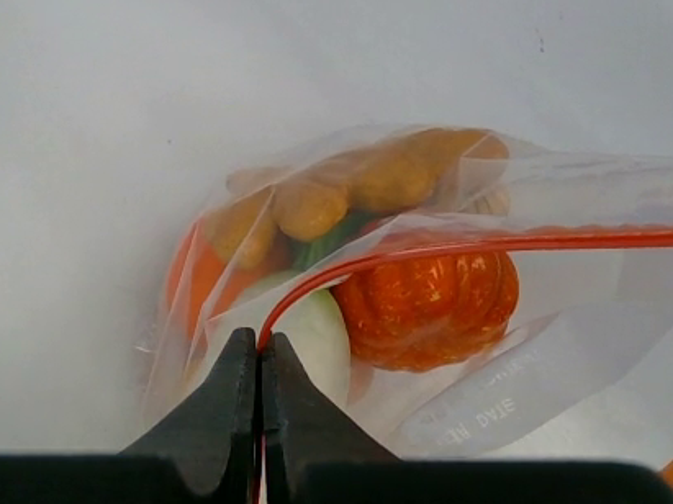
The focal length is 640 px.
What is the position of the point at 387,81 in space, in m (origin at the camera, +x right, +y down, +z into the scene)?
(0.035, -0.120, 0.456)

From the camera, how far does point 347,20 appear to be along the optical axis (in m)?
0.474

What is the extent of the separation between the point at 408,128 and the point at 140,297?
213 mm

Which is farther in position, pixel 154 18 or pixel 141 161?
pixel 154 18

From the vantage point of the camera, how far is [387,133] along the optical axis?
435mm

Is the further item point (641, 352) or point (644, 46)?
point (644, 46)

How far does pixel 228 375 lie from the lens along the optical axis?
0.364 ft

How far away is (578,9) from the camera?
53.2cm

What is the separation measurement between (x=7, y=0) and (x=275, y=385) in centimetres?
42.4

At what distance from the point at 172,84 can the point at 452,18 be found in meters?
0.222

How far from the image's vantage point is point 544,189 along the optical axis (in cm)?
43.7

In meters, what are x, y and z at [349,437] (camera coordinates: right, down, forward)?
(0.002, 0.025, 0.086)

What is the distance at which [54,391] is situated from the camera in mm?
315

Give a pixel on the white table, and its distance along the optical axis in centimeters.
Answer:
(74, 33), 41.7 centimeters

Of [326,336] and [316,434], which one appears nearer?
[316,434]

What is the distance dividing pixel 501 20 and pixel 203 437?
1.616ft

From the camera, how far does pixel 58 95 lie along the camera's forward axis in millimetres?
393

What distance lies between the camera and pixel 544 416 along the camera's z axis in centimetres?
37.0
